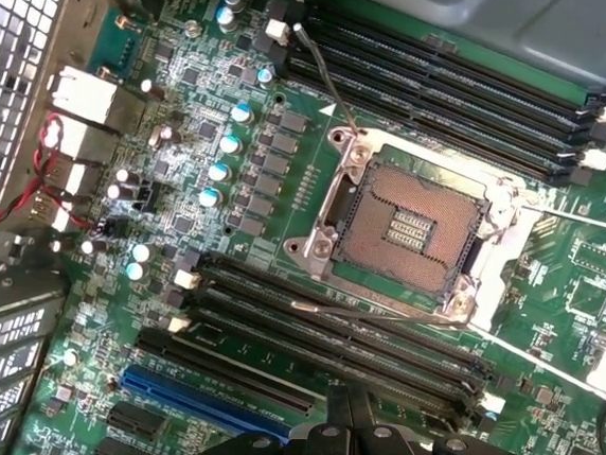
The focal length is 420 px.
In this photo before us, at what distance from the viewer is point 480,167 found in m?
0.195

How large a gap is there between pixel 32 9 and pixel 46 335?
0.145m

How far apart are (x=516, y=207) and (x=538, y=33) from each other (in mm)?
73

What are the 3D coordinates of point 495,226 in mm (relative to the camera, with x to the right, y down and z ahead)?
(90, 0, 192)

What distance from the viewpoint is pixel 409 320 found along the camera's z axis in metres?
0.196

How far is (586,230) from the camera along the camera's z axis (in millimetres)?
193

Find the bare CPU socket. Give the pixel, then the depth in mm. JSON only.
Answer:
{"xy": [407, 229], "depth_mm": 197}

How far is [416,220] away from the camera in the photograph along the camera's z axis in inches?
7.75

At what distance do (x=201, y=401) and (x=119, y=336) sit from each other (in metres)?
0.053

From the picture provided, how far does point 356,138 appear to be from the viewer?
0.193 metres

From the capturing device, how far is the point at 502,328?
198mm

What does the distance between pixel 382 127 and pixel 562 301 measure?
0.393 ft

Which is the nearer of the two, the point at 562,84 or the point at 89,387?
the point at 562,84

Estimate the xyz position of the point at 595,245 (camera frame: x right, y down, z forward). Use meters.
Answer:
(0.140, 0.009, 0.194)

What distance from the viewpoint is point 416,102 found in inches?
7.51

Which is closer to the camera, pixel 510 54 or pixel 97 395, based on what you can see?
pixel 510 54

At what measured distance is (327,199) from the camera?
0.191 m
